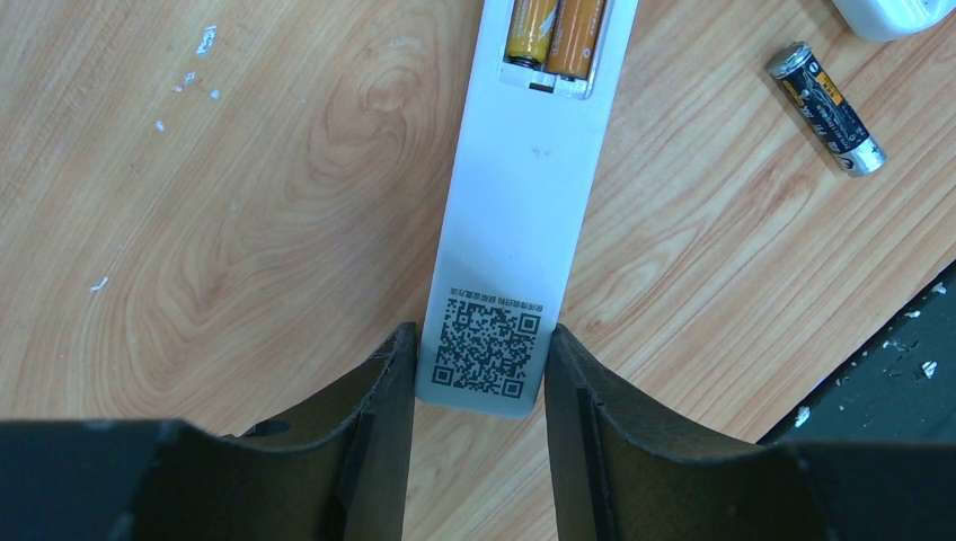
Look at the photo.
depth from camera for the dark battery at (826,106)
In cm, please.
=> 13.1 centimeters.
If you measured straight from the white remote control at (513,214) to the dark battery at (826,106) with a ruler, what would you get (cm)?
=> 9.2 centimeters.
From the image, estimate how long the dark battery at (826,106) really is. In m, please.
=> 0.043 meters.
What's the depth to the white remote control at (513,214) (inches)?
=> 4.8 inches.
